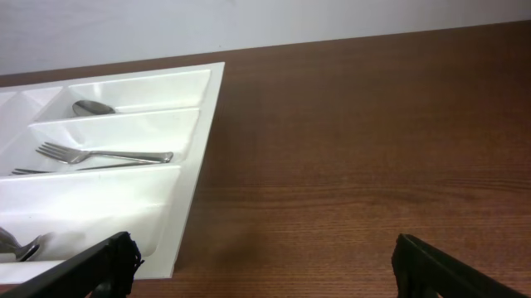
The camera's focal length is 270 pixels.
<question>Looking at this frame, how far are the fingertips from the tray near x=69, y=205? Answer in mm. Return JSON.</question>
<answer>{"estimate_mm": 336}</answer>
